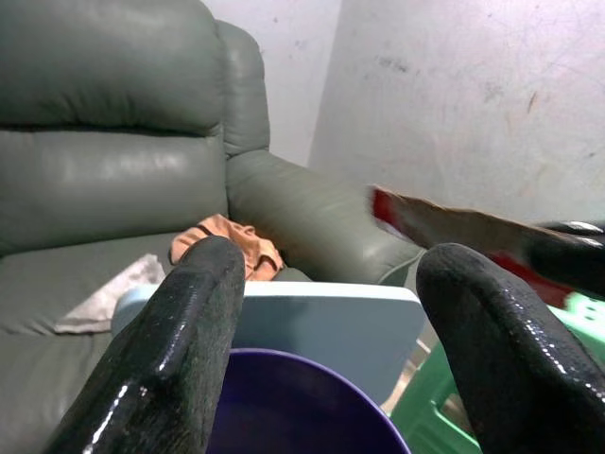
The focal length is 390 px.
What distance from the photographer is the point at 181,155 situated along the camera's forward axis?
93.2 cm

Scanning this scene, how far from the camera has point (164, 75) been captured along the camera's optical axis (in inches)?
34.37

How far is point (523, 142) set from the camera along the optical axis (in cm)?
91.3

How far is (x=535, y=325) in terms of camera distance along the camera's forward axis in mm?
63

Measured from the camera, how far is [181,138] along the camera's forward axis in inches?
37.28

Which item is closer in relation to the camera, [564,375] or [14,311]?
[564,375]

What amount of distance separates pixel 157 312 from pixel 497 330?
0.06 m

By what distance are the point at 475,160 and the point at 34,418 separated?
40.63 inches

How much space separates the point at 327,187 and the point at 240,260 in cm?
83.0

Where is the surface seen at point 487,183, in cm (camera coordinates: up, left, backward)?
(10.8, -46.9, -99.0)

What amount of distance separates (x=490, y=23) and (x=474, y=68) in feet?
0.35

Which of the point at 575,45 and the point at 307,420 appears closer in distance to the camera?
the point at 307,420

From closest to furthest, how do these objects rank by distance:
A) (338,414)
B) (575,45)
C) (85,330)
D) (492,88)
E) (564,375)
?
1. (564,375)
2. (338,414)
3. (85,330)
4. (575,45)
5. (492,88)

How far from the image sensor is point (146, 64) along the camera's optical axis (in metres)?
0.85

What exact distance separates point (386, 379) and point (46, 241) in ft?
2.50

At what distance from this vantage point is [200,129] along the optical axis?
96.7cm

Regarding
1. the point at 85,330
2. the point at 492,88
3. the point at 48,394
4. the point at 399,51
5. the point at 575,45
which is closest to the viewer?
the point at 48,394

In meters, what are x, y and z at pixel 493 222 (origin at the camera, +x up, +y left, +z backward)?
(0.001, -0.089, -0.181)

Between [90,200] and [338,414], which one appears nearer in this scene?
[338,414]

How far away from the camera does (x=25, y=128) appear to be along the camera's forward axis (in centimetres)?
83.4

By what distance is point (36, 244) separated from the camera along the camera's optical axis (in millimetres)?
826

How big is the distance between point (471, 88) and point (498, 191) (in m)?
0.28

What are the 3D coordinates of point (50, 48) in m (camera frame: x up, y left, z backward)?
(0.372, 0.537, -0.803)
